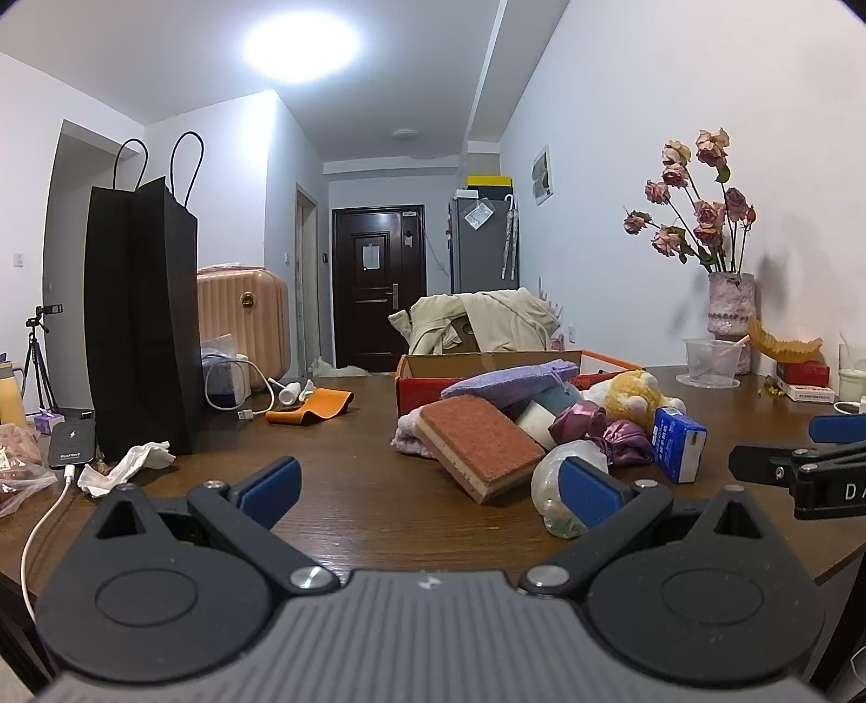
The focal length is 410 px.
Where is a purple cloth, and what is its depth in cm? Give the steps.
Position in the image: (506, 386)
Endpoints: (506, 369), (515, 403)
Apparent size = √((515 − 506)² + (403 − 369)²) = 35 px
Real size ≈ 3.6 cm
Distance = focal length × real size ÷ apparent size = 410 × 3.6 ÷ 35 = 42.2 cm
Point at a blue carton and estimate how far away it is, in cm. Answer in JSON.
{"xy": [677, 438], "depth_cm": 30.6}
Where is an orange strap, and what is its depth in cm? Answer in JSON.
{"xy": [326, 404], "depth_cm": 59.0}
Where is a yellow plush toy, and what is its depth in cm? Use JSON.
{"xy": [629, 396], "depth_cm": 37.5}
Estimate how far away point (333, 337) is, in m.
4.94
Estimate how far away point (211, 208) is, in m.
2.65
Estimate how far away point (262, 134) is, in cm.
259.5
